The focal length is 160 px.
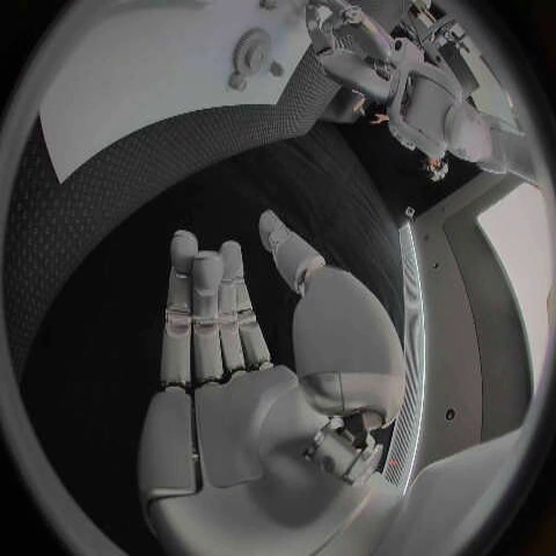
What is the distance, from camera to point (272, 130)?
0.38 m

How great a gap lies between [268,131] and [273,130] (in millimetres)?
31

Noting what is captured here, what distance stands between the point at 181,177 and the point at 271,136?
30.9 centimetres

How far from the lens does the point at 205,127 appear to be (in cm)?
19.7

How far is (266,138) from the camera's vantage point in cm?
39.6

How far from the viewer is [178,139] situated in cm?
17.2

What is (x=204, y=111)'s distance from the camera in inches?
6.62

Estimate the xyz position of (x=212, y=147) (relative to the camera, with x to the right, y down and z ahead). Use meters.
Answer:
(-0.118, -0.203, 0.251)

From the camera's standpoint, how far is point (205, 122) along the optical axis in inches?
7.38

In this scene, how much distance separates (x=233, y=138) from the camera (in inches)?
11.01

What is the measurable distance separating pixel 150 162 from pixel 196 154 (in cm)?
9.4

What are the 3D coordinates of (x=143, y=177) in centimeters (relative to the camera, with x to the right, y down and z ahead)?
(-18.8, -11.5, 16.1)

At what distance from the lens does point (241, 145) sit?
32.6cm

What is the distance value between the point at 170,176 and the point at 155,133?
0.278 feet

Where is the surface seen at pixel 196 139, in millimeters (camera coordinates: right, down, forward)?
(-126, -182, 200)

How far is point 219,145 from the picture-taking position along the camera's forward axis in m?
0.26
